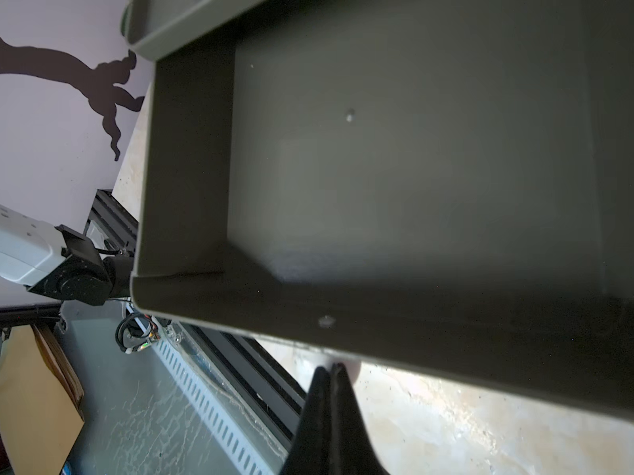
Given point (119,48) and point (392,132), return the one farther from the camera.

The farther one is point (119,48).

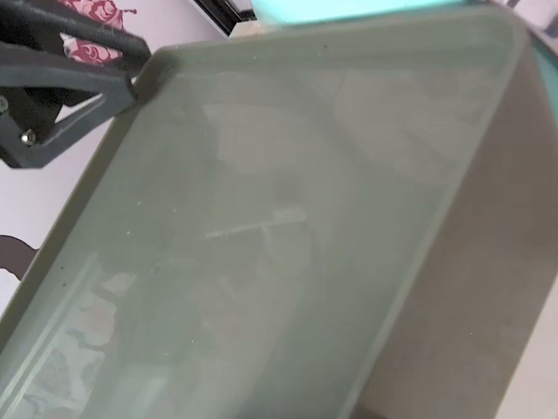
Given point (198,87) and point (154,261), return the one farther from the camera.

The farther one is point (198,87).

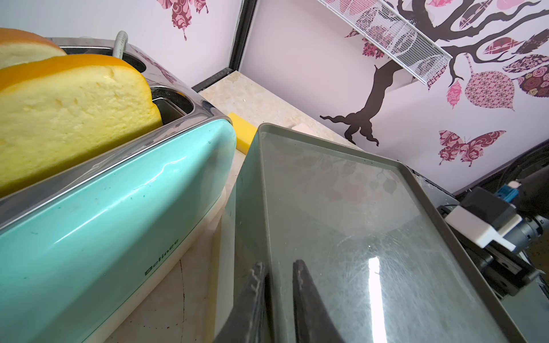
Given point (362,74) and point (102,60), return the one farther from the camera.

The farther one is point (362,74).

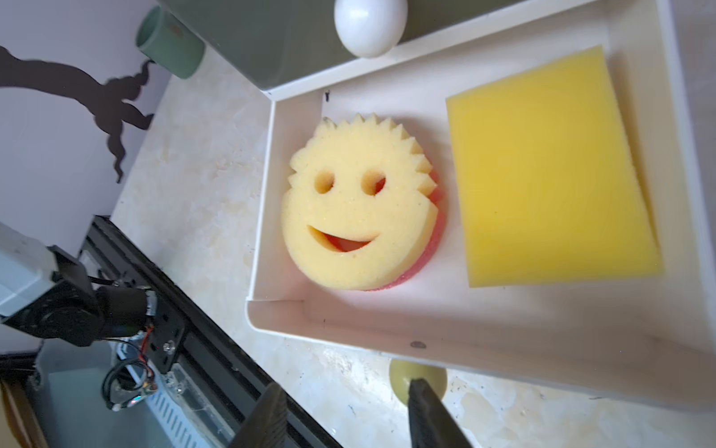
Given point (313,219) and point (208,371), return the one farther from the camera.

The farther one is point (208,371).

